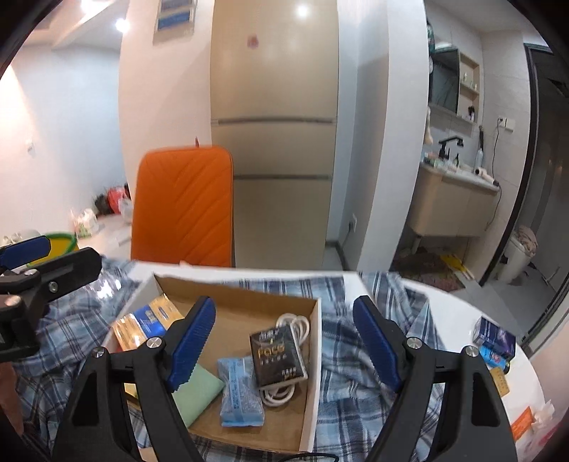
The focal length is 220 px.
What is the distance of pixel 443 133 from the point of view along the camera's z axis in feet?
3.830

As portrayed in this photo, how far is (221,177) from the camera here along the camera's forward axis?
1.542ft

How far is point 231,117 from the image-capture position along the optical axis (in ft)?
2.479

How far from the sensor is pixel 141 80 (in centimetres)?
95.3

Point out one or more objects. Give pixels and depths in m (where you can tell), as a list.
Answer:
- blue plaid shirt (356, 359): 0.214 m
- shallow cardboard box (313, 355): 0.208 m
- black packet (277, 355): 0.192 m
- blue tissue pack (240, 396): 0.160 m
- white cable (297, 322)
- green cloth (197, 393): 0.173 m

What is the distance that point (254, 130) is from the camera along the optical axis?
31.07 inches

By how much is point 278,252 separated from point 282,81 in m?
0.794

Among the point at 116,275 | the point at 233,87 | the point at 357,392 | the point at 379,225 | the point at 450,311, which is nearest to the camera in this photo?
the point at 357,392

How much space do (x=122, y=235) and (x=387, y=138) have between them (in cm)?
237.5

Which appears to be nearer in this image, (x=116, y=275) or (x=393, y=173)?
(x=116, y=275)

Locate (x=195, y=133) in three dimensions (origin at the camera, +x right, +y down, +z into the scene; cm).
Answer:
(-57.6, -69.0, 122.0)

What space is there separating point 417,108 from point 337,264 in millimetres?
1154

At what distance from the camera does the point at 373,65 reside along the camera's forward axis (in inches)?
31.76

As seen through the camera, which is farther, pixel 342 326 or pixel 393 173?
pixel 393 173

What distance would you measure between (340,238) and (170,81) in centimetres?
166.9

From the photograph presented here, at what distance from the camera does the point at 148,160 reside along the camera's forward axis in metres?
0.511

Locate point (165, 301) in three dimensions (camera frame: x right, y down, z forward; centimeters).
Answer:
(-14.6, 7.6, 23.3)

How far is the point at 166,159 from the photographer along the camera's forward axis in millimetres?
498
